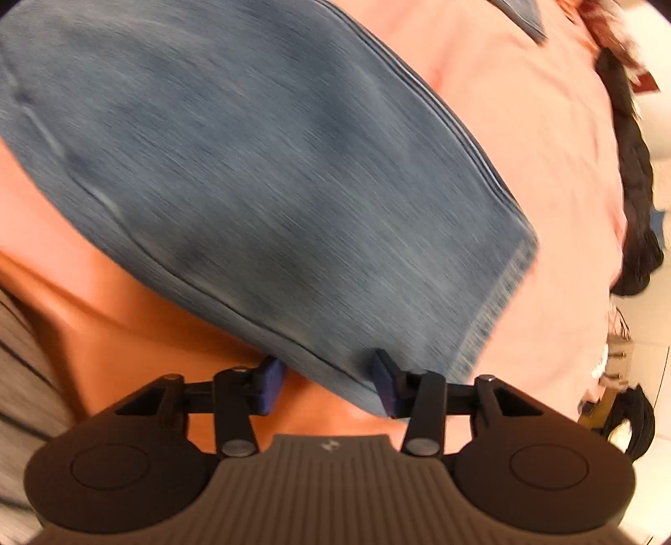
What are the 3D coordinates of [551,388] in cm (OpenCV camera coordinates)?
(20.1, 9.8, 23.2)

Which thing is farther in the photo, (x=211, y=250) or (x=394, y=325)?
(x=394, y=325)

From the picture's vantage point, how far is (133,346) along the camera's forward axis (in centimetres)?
11.8

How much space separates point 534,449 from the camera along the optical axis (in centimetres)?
5.0

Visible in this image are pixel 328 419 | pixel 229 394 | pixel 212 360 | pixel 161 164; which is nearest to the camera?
pixel 229 394

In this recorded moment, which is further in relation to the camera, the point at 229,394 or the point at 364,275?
the point at 364,275

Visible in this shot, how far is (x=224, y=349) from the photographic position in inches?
5.18

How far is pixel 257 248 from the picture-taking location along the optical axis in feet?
0.42

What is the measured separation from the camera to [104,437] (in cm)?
4.9

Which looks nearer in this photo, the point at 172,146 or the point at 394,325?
the point at 172,146

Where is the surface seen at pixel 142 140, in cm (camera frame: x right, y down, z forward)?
(-8.5, -6.2, 10.4)

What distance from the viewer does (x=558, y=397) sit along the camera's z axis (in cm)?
24.1

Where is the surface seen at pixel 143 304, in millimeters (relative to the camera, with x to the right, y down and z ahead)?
(-88, 9, 119)

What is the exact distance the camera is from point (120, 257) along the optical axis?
10.6 centimetres

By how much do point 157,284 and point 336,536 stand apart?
11.6 centimetres

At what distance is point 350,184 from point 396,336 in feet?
0.25

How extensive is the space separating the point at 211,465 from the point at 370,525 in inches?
1.30

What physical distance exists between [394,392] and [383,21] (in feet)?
0.72

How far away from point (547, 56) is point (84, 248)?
0.48 m

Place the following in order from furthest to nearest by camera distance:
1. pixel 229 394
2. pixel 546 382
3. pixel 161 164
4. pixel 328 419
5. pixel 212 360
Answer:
pixel 546 382
pixel 328 419
pixel 212 360
pixel 161 164
pixel 229 394

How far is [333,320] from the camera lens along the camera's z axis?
0.14 meters

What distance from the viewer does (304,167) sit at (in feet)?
0.43

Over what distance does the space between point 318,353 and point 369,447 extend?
8.1 cm
